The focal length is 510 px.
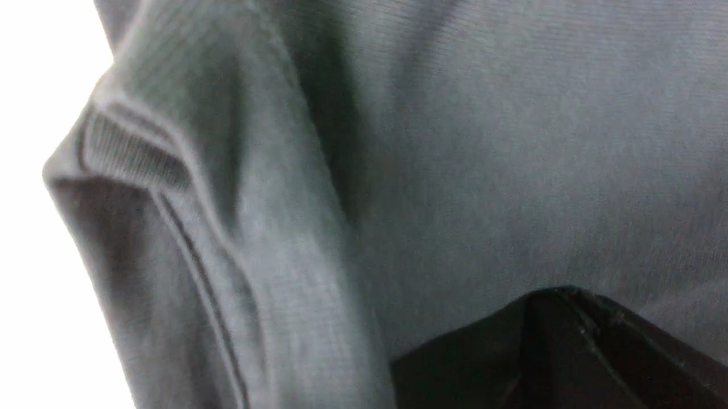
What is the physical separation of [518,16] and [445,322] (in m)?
0.065

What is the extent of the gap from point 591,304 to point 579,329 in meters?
0.015

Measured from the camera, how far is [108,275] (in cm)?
10.2

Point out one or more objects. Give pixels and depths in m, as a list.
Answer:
- shirt [455, 142]: 0.105 m

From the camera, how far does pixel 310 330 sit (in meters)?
0.095

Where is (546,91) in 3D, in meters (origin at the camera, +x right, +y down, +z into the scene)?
(0.036, -0.024, 0.104)

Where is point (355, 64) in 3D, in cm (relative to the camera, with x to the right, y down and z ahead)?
(-0.2, -2.9, 10.0)

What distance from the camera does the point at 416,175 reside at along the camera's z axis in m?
0.106

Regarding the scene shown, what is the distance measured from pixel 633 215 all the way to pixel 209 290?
0.291ft

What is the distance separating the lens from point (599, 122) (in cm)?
10.5

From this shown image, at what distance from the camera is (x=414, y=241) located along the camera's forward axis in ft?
0.351

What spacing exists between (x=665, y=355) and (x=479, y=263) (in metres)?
0.037

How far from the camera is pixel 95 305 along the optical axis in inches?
4.56

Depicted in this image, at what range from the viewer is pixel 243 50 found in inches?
3.55

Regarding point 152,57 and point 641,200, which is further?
point 641,200

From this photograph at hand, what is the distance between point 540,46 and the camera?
0.338ft
